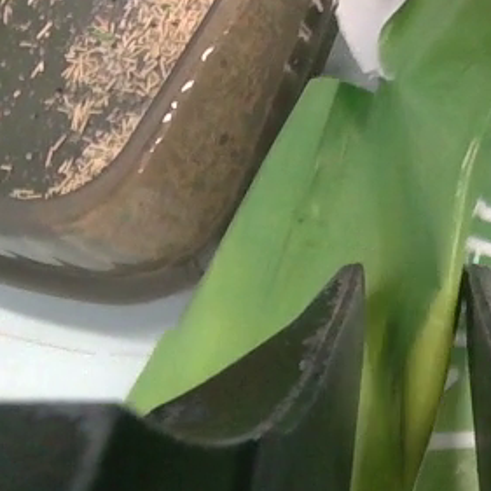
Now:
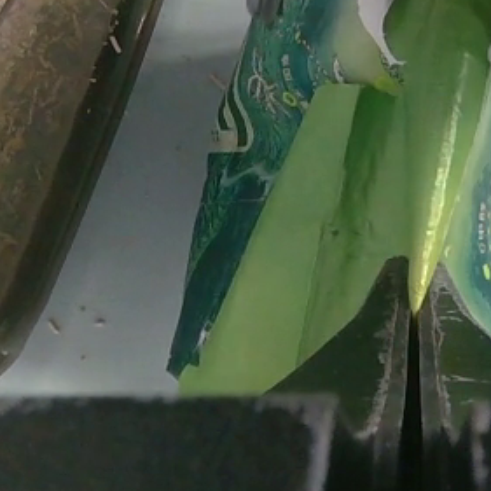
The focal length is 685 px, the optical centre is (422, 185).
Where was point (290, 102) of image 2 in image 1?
hidden
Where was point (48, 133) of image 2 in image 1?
[263, 79]
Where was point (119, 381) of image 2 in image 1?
hidden
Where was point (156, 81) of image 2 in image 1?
hidden
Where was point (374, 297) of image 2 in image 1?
on the gripper
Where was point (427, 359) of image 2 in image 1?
on the gripper
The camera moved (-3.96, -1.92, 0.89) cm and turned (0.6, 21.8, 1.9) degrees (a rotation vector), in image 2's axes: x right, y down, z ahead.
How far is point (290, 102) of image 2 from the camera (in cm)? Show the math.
Same point in image 1: hidden, so can't triangulate
Depth by eye ≈ 19.4 cm
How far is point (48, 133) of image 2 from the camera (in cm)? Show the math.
Same point in image 1: (263, 79)
Lens distortion: small
With the camera's turn undone = (263, 79) rotated by (-0.6, -21.8, -1.9) degrees = (-59, 78)
Disparity in x = -59 - 48 = -107 px
Pixels from centre = -59 - 422 = -481 px
Depth = (focal length · move right - pixels from centre · move ahead) / disparity = (685 · (-3.96) - (-481) · 0.89) / (-107) = (-2712.6 - (-428.09)) / (-107) = -2284.51 / (-107) = 21.4 cm
